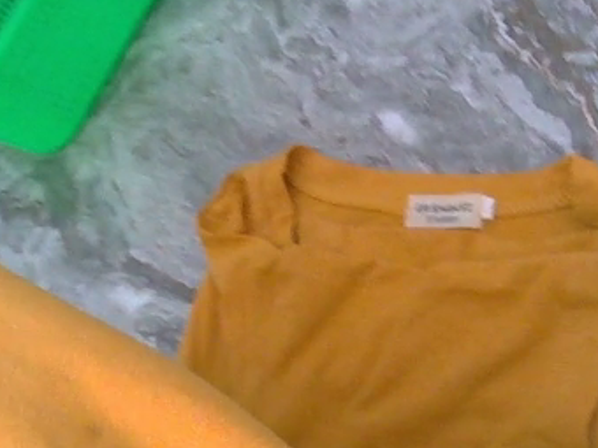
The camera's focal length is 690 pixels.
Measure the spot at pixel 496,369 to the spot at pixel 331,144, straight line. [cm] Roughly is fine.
17 centimeters
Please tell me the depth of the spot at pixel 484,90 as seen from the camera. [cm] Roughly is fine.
35 centimeters
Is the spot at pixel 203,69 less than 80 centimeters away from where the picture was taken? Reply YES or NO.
YES
